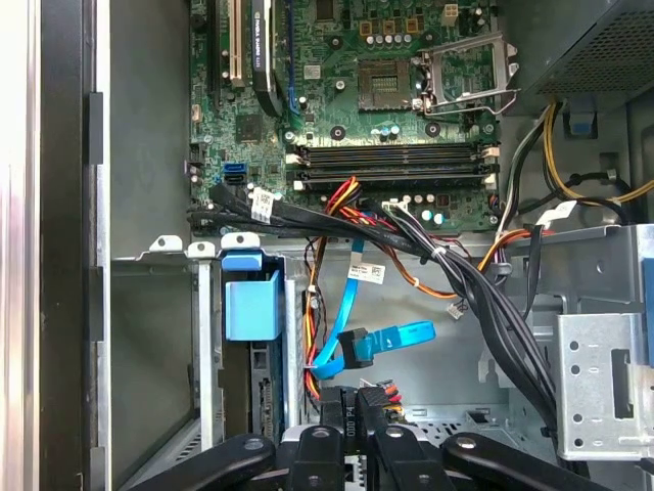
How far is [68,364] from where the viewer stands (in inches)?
6.50

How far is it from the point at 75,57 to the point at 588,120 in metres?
0.353

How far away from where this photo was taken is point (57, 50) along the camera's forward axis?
6.70 inches

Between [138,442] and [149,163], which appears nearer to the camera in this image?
[138,442]

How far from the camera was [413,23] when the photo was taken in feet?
1.039

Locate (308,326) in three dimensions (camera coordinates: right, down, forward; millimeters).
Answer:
(-10, 49, 257)

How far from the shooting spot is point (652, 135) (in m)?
0.301

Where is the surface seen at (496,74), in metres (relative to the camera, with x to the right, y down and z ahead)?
(0.126, -0.129, 0.296)

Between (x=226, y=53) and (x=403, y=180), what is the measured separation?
0.173 m

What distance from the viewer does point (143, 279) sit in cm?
25.4

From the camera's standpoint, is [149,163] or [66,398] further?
[149,163]

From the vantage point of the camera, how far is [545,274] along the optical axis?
24.3 cm

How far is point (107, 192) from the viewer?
0.175 meters

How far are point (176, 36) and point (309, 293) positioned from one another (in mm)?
221

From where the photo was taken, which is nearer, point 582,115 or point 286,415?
point 286,415

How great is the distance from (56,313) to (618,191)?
0.382 m

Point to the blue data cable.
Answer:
(393, 335)

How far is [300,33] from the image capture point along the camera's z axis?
328 millimetres
